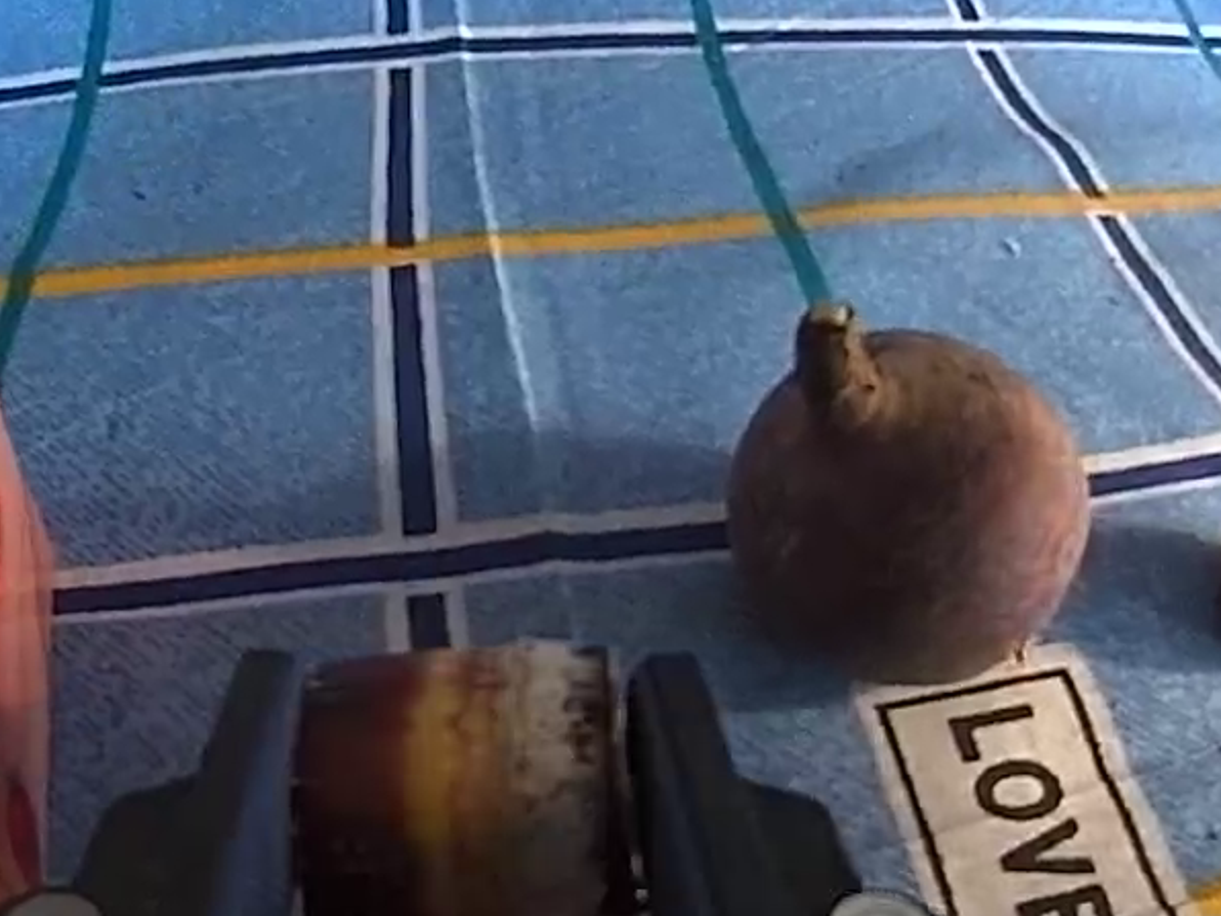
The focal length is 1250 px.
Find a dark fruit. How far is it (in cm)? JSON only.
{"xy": [906, 492], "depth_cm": 14.6}
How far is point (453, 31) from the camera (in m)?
0.304
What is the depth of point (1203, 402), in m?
0.207
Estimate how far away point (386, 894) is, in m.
0.104
